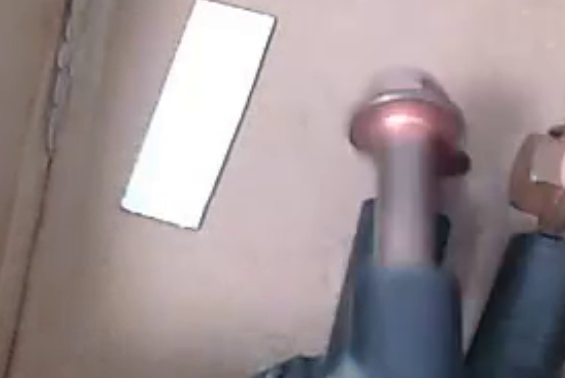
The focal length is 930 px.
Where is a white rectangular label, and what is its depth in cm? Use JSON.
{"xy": [203, 112], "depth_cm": 19.9}
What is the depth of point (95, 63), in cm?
20.4
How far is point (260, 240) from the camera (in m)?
0.192
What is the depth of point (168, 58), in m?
0.204
